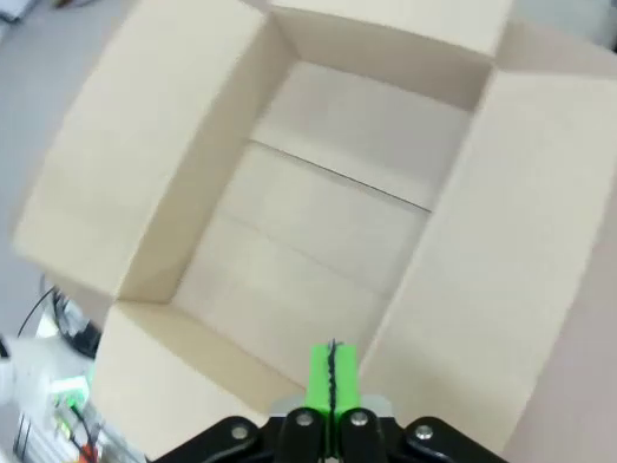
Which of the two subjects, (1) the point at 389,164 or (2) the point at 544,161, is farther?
(1) the point at 389,164

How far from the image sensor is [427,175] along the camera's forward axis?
42.3 centimetres

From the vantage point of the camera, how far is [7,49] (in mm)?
2602

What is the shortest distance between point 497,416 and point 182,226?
0.363 meters

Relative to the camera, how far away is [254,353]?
1.441ft

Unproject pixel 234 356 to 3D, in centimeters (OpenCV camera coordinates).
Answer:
(-7.7, 12.8, 41.7)

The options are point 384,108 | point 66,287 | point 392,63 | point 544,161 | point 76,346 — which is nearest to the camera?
point 544,161

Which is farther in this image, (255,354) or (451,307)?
(255,354)

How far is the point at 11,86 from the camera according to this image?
2.386 metres

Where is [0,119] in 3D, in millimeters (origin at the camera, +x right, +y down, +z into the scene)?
(-2154, -816, 2321)

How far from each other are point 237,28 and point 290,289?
286 millimetres

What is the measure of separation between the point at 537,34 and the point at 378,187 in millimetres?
279

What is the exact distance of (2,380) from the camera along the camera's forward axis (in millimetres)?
509

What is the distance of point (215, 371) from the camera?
0.363 metres

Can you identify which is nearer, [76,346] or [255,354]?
[255,354]

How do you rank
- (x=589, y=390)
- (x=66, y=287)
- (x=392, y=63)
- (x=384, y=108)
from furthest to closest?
1. (x=66, y=287)
2. (x=384, y=108)
3. (x=392, y=63)
4. (x=589, y=390)

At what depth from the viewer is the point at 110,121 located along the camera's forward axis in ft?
1.231

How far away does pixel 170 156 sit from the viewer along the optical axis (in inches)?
16.02

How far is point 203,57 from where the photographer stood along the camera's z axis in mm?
403

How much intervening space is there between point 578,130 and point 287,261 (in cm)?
31.2

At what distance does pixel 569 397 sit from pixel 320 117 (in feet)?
1.327

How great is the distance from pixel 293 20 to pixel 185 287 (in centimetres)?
32.9

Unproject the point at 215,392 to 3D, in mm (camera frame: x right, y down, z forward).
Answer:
(-80, 137, 335)
